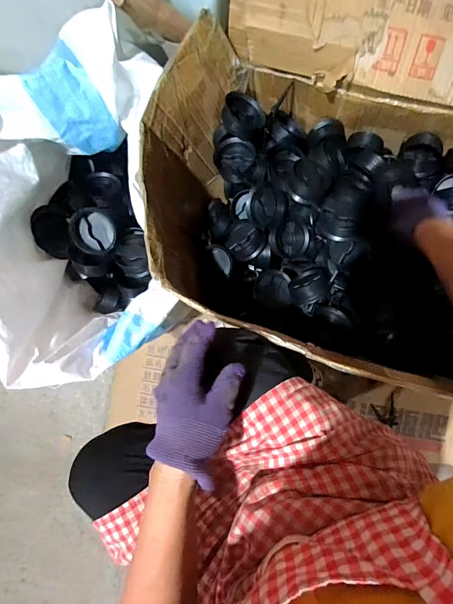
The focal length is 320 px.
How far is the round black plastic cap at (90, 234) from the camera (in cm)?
57.0
